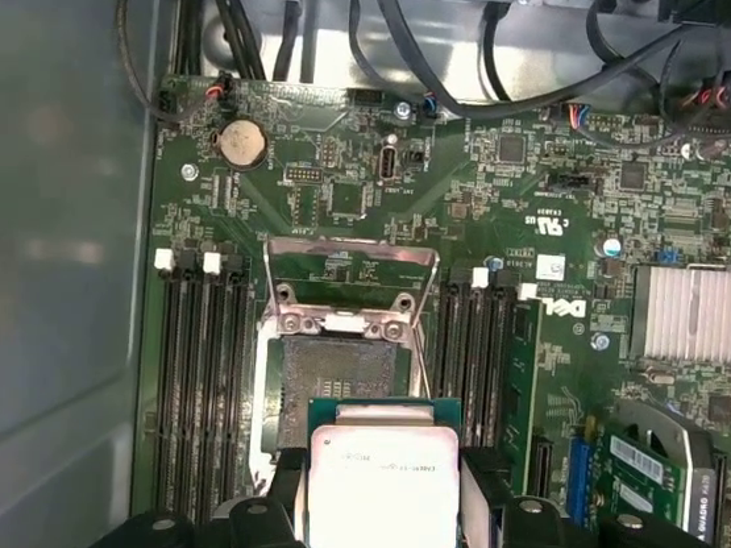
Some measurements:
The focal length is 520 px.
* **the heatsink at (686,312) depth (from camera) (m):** 0.24
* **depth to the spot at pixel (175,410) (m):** 0.24
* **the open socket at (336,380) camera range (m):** 0.24
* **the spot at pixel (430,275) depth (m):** 0.24
